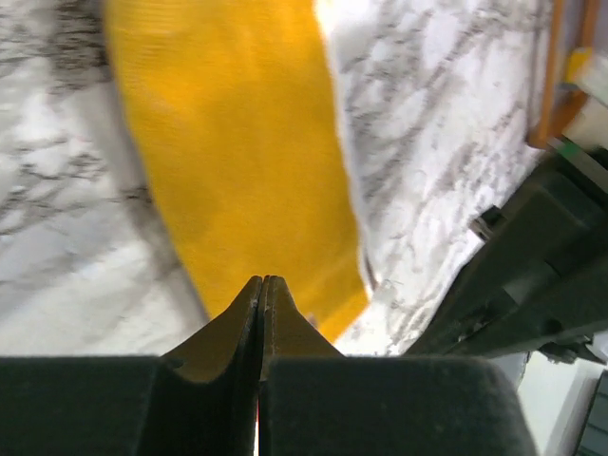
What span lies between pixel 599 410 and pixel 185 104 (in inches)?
115.18

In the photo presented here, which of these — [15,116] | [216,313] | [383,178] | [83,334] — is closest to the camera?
[15,116]

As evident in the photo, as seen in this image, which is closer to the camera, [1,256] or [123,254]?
[1,256]

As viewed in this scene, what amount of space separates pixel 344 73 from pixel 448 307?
5.90 inches

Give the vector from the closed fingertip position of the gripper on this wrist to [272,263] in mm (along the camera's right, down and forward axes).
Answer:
(-3, -1, 73)

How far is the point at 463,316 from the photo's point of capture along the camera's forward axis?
0.187m

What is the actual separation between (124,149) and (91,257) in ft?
0.147

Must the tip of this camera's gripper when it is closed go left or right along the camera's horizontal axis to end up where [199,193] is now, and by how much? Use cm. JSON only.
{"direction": "left", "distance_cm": 3.1}

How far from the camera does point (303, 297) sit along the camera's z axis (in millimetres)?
254

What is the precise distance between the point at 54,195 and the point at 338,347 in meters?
0.241

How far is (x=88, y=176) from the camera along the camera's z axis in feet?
0.495

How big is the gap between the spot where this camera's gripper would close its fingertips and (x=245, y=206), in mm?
60

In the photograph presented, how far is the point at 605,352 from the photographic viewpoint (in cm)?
47.8

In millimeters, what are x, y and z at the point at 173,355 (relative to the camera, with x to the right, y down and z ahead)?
(-25, 25, 78)

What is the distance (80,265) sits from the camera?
0.512 feet

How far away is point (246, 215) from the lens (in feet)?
0.656

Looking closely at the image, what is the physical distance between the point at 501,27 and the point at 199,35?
1.253 ft

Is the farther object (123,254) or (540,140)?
(540,140)

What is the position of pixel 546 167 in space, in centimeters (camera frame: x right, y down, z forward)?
(8.9, -2.2, 15.5)

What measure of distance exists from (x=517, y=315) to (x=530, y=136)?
0.500m

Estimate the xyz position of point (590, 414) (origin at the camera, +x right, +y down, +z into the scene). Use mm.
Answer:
(1583, 1034, 2324)

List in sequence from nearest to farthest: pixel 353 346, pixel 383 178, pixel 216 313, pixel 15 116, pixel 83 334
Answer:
pixel 15 116, pixel 83 334, pixel 216 313, pixel 383 178, pixel 353 346

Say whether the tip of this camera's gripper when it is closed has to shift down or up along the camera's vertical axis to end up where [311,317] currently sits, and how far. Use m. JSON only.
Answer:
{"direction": "down", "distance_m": 0.037}

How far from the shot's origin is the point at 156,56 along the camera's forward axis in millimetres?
148

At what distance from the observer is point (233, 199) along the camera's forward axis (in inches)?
7.53

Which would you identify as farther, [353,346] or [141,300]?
[353,346]

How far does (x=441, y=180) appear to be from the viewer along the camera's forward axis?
0.401 meters
